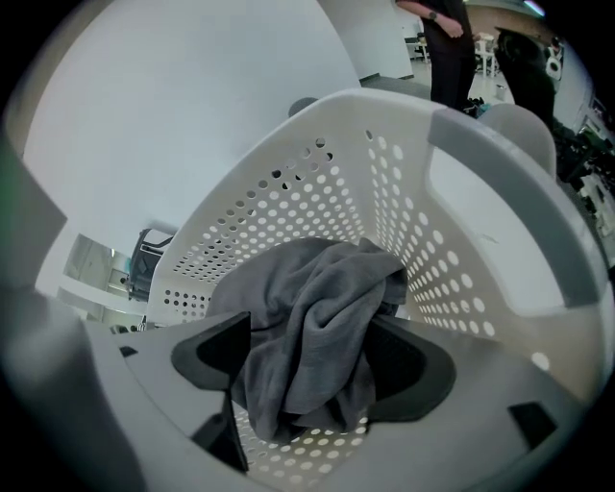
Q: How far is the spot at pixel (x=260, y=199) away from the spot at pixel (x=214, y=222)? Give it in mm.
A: Approx. 59 millimetres
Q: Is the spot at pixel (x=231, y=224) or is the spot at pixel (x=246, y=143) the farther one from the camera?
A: The spot at pixel (x=246, y=143)
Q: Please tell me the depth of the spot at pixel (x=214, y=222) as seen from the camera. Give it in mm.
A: Approx. 144 millimetres
